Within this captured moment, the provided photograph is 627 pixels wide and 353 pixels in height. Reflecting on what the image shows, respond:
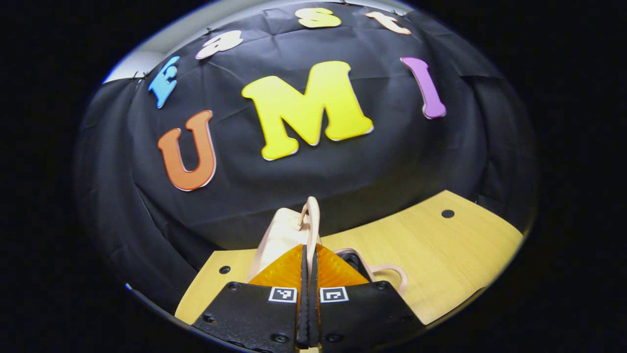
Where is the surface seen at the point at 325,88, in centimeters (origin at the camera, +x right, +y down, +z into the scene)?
(3.8, -30.4, 39.0)

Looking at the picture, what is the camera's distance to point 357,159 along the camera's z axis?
0.46m

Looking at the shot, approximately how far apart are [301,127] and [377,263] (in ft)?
1.57

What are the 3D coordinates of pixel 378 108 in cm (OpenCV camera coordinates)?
(20.7, -25.1, 41.1)

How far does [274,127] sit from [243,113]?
0.394 ft

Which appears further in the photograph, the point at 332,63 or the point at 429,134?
the point at 429,134

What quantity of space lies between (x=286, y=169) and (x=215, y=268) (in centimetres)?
50.8

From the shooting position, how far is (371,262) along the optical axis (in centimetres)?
34.9

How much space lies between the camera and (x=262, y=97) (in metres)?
0.39

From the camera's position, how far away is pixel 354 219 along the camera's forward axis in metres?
0.52

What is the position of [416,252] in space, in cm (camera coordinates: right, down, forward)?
(28.7, 23.3, 31.1)

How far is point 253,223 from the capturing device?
1.609 feet

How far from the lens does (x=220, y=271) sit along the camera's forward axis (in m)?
0.38

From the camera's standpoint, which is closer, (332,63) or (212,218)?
(332,63)

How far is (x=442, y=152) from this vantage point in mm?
464

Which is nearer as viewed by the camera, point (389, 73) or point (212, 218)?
point (389, 73)

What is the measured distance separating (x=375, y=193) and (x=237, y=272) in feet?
1.84

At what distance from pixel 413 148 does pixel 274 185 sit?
494 millimetres

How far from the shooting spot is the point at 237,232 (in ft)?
1.63

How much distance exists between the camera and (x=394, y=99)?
15.84 inches

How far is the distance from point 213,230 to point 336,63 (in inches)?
31.98
